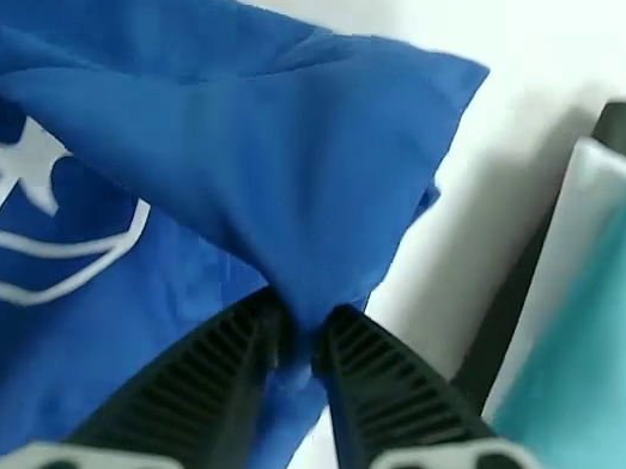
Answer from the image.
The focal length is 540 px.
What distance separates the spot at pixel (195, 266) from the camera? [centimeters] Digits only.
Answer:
19.8
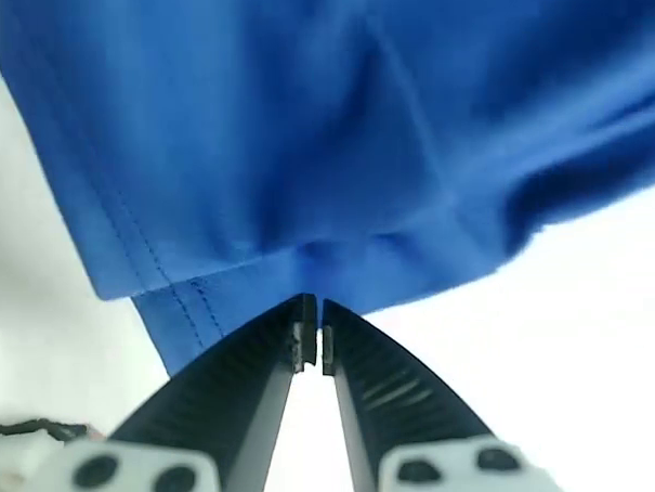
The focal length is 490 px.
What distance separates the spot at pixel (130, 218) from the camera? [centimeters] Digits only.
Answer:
13.3
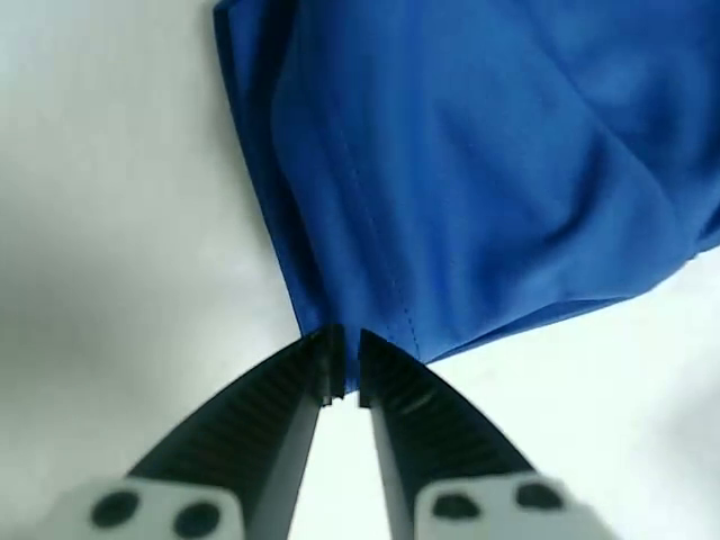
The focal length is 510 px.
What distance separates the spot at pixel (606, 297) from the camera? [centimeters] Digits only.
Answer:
15.3
